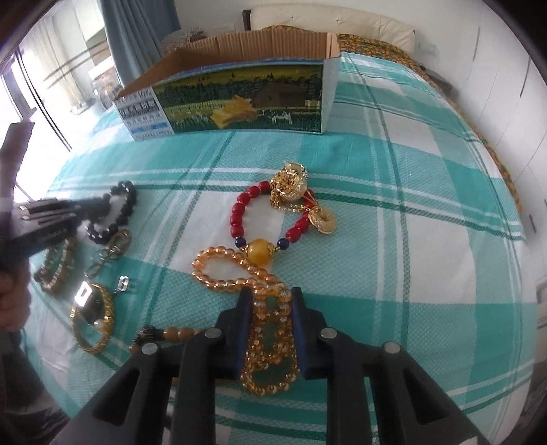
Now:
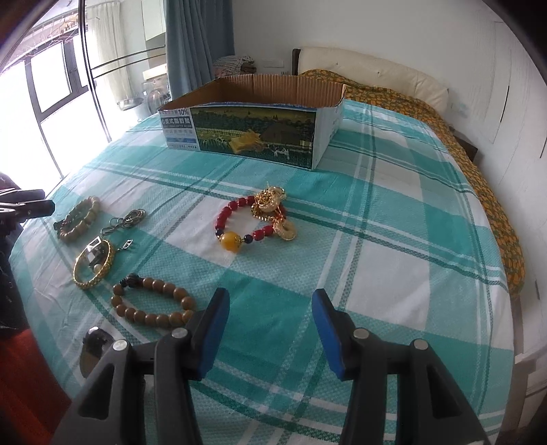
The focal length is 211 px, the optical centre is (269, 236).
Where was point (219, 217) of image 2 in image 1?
[232, 220]
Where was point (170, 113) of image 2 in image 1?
[128, 100]
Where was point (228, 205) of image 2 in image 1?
[238, 201]
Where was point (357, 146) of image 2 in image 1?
[357, 99]
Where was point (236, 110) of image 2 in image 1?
[215, 76]
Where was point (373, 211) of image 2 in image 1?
[403, 176]
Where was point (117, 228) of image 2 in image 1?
[103, 264]
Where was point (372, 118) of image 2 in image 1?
[356, 66]
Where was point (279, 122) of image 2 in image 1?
[276, 82]
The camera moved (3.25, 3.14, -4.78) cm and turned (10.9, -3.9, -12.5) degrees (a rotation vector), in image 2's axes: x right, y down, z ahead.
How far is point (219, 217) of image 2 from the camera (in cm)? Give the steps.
Match in image 1: (232, 220)
Lens distortion: small
Corrected for the turn = (232, 220) rotated by (-10.9, 3.9, 12.5) degrees = (247, 254)
Parallax in y = 254 - 217 = 37 px
Pixels from centre = 254 - 236 = 18 px
Depth = (focal length * move down - pixels from centre * move ahead) / parallax = (211 * 3.14 - 18 * (-4.78)) / 37 = (662.54 - (-86.04)) / 37 = 748.58 / 37 = 20.2 cm
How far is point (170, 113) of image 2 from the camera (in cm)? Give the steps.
Match in image 1: (128, 100)
Lens distortion: too large to triangulate
Depth ~ 27.1 cm
